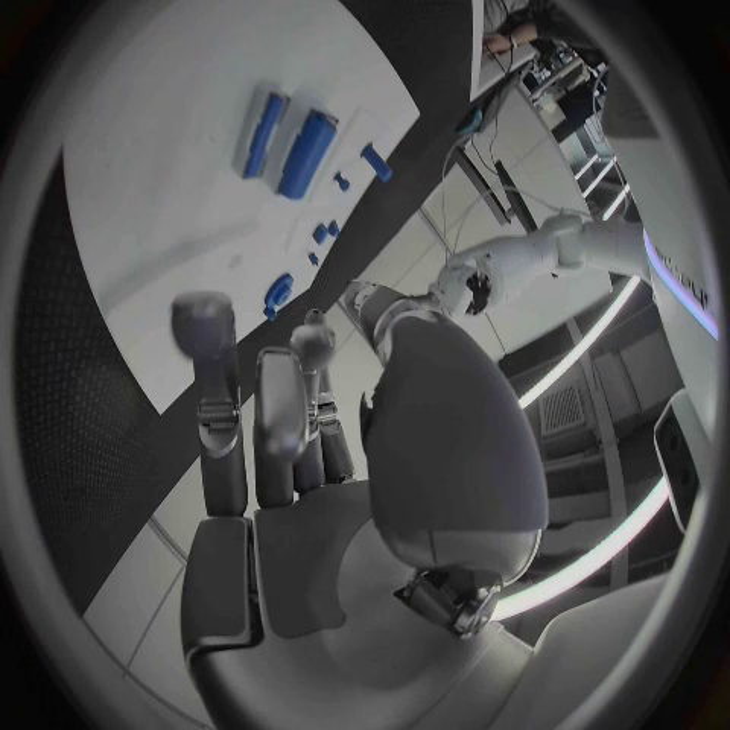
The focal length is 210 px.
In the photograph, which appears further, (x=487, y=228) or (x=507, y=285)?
(x=487, y=228)

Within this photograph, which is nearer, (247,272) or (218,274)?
(218,274)

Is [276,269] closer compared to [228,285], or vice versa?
[228,285]

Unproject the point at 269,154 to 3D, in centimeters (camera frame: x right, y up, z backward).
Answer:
(-6.5, 11.8, -10.7)

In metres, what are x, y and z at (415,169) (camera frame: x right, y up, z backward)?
(0.153, 0.432, -0.462)

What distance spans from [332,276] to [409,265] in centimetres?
122.3

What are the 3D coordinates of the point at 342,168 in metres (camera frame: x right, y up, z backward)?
(-0.022, 0.190, -0.205)

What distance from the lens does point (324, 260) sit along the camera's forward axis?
1.481 feet

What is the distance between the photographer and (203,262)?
0.14 metres

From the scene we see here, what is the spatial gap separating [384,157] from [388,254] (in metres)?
1.51

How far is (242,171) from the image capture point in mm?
107

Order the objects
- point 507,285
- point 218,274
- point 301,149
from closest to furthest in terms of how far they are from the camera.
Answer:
1. point 301,149
2. point 218,274
3. point 507,285

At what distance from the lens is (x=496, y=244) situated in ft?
1.20

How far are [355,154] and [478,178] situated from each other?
0.81 meters

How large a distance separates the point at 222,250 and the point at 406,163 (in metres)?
0.43

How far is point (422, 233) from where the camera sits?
151.4 cm

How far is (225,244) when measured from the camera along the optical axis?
0.15m

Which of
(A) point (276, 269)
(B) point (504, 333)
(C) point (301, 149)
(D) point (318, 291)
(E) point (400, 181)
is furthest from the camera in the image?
(B) point (504, 333)

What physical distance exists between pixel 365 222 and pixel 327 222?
0.24 m

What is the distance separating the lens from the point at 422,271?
5.435 ft

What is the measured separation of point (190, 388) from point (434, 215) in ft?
5.53

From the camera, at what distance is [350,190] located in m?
0.27

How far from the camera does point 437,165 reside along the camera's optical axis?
60.5 centimetres
